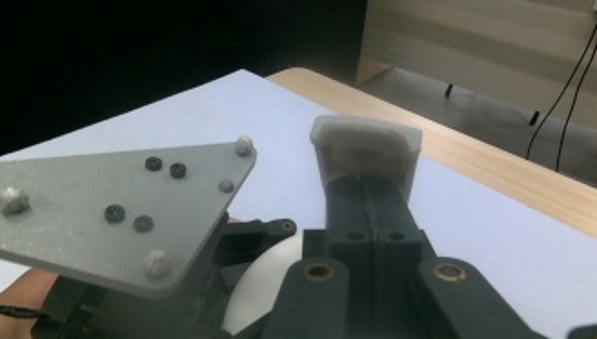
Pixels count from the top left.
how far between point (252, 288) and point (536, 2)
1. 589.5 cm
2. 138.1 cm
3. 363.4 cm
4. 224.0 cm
2. 138.1 cm
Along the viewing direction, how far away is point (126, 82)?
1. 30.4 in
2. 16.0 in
1. 30.4 in
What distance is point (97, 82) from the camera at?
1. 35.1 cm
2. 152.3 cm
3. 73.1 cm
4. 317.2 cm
3. 73.1 cm
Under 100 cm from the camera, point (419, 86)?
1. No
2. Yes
1. No
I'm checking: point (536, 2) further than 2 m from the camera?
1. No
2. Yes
1. No
